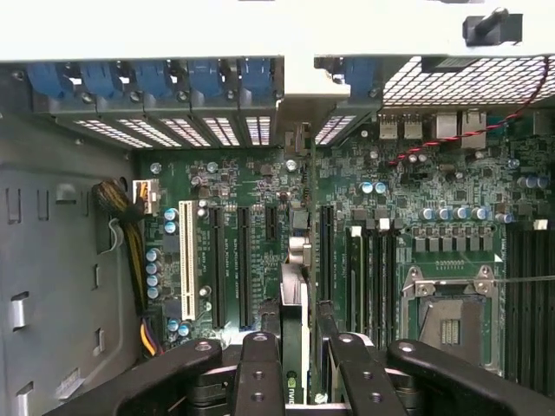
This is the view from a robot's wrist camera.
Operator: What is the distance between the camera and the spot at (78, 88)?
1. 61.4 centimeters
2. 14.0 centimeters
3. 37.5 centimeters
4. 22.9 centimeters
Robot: 2. 14.0 centimeters
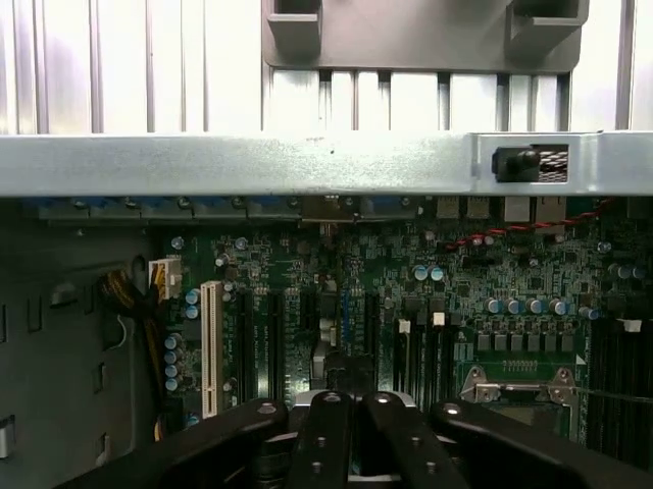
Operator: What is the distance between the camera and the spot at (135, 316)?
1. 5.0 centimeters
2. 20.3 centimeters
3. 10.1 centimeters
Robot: 2. 20.3 centimeters
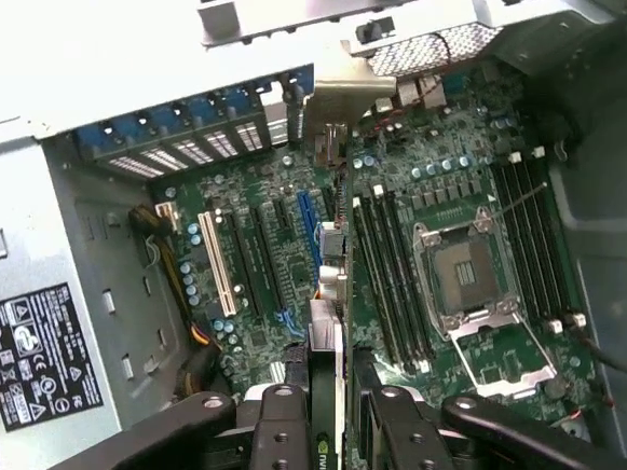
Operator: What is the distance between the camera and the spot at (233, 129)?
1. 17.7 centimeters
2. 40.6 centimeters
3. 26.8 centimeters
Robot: 3. 26.8 centimeters
